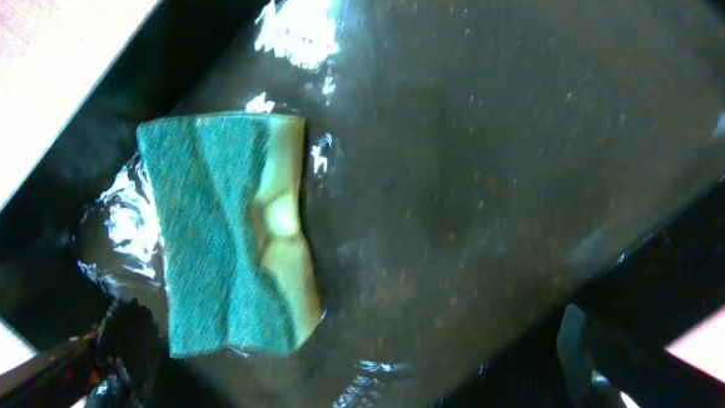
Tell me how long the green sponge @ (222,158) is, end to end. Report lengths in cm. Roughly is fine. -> About 9 centimeters.
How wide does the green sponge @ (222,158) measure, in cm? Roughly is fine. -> About 5 centimeters.
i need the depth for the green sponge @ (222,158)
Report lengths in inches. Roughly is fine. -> About 6 inches.
